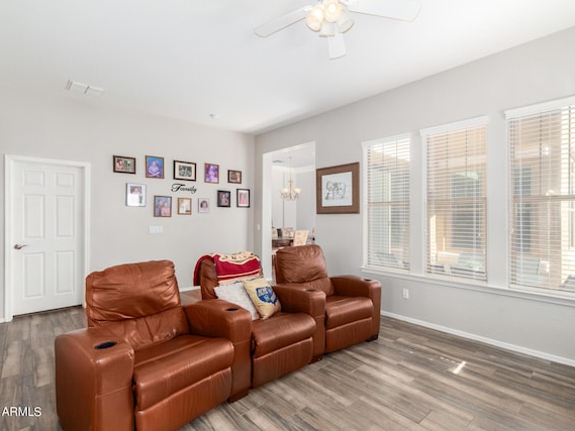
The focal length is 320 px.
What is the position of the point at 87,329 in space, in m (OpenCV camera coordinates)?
(-1.25, 0.71, 2.05)

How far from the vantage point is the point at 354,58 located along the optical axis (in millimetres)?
3290

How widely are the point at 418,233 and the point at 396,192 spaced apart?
600 mm

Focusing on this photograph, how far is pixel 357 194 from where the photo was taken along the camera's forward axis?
4477 mm

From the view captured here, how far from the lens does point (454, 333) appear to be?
3.49m

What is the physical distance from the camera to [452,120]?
11.5 feet

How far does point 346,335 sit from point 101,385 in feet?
6.88

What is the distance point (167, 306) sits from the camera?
8.15 ft

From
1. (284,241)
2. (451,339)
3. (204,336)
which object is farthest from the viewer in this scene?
(284,241)

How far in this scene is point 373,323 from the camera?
3.33 metres

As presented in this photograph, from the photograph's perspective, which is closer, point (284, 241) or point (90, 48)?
point (90, 48)

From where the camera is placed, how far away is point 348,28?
7.09 feet

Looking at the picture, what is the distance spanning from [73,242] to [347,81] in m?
4.31

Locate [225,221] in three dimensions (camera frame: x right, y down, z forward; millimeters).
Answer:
(-1150, 115, 6091)

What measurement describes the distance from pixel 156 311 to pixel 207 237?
3445 mm

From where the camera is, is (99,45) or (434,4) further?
(99,45)

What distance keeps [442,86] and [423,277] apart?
2.18 meters

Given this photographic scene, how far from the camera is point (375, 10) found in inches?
83.2

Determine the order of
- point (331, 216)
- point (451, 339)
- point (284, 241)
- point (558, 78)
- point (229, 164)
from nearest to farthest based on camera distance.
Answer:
1. point (558, 78)
2. point (451, 339)
3. point (331, 216)
4. point (229, 164)
5. point (284, 241)

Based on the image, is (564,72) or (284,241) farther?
(284,241)

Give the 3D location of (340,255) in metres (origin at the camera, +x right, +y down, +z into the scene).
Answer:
(0.78, 0.60, 4.76)

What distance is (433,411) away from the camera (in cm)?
217

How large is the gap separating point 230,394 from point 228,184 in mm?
4366
